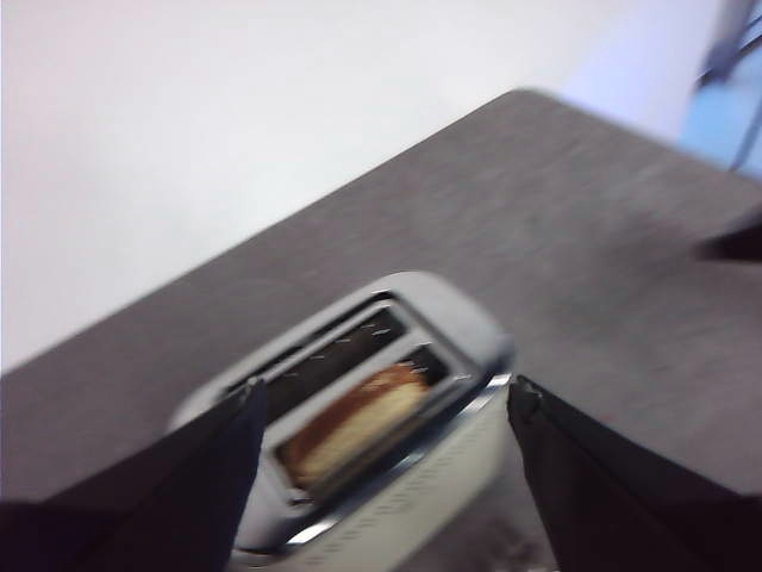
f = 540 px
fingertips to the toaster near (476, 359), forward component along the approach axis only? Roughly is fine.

About 26 centimeters

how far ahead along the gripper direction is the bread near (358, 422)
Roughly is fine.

About 22 centimeters

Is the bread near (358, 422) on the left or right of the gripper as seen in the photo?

Left

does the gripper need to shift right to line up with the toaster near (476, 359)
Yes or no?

Yes

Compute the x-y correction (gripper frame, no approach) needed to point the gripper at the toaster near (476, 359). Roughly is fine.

Right by 7 centimeters, down by 13 centimeters

